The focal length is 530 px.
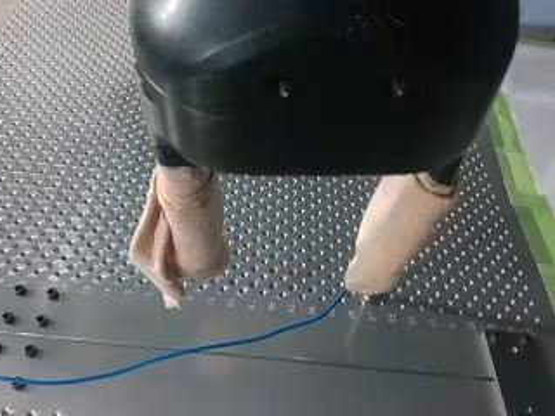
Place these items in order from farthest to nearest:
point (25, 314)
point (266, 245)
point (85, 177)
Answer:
point (85, 177), point (266, 245), point (25, 314)

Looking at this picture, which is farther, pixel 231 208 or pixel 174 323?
pixel 231 208

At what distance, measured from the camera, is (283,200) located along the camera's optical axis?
62.0 centimetres

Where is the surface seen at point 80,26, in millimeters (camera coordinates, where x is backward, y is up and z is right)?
(-839, 287, -312)

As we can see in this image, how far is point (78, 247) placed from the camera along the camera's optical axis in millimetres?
533

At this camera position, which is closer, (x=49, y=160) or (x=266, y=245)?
(x=266, y=245)

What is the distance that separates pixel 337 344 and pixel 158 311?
17.1 centimetres

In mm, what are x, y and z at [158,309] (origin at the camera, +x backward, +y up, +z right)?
(-493, -96, -112)

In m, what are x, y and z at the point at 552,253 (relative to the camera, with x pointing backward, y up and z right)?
(-0.611, -0.053, 0.314)

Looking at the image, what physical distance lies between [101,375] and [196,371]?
80 mm

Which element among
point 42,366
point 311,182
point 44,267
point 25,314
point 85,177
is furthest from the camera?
point 311,182

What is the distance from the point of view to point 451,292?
554 mm

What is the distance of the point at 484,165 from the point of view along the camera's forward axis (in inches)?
28.02

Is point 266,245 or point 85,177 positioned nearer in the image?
point 266,245

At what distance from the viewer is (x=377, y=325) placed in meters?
0.513

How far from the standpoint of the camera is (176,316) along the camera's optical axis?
1.610ft

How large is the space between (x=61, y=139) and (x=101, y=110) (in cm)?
7.5

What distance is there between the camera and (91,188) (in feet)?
1.951

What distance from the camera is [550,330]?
0.534 meters

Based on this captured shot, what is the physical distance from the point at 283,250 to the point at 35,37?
53.6cm

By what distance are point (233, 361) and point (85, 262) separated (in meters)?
0.182

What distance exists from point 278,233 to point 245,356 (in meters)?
0.156

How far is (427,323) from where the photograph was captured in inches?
20.54
